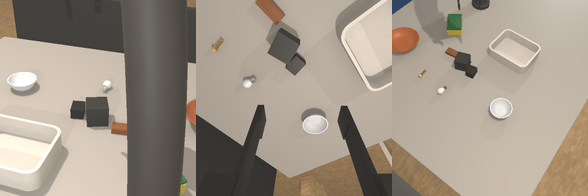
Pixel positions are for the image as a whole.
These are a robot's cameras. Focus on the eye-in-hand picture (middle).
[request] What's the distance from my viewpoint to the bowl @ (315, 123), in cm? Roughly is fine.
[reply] 50 centimetres
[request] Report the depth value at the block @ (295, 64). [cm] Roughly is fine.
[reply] 36 centimetres
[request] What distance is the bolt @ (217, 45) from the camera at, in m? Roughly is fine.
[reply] 0.36 metres
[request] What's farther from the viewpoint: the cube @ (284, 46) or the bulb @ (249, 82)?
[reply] The bulb
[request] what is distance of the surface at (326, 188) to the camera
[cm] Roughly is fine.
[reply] 227 centimetres
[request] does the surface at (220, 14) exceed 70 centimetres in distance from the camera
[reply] No
